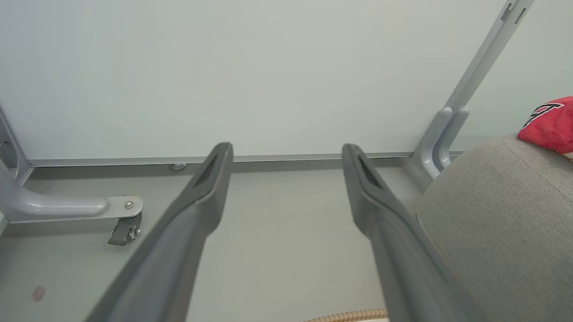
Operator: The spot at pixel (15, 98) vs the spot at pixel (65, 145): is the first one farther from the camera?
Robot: No
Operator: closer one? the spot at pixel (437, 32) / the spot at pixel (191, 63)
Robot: The spot at pixel (191, 63)
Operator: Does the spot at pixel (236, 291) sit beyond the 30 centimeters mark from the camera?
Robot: Yes
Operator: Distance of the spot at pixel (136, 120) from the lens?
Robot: About 51.6 centimeters
